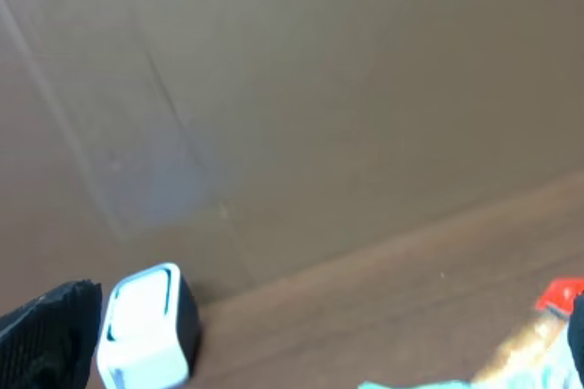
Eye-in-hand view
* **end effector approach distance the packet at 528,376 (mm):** 138
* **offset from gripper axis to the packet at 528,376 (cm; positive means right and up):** (+11.6, -18.9)
